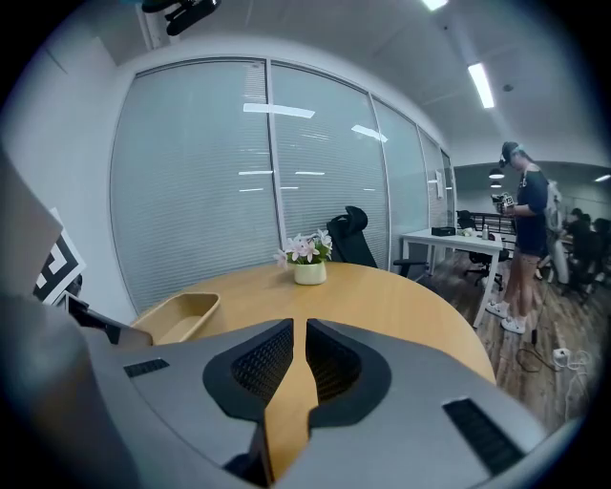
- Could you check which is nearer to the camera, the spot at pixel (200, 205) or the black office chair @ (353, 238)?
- The spot at pixel (200, 205).
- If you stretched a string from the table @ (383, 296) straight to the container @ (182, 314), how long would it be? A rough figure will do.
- Close to 19 inches.
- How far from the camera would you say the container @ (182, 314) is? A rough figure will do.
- 7 inches.
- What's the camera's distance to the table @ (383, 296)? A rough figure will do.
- The camera is 16 inches from the table @ (383, 296).
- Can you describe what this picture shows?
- A gripper reaches over a round wooden table with a potted bunch of pink and white flowers and a tan tray on it, in an office with frosted glass panels and a person standing on the right.
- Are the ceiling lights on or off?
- The ceiling lights are on.
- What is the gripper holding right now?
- Nothing
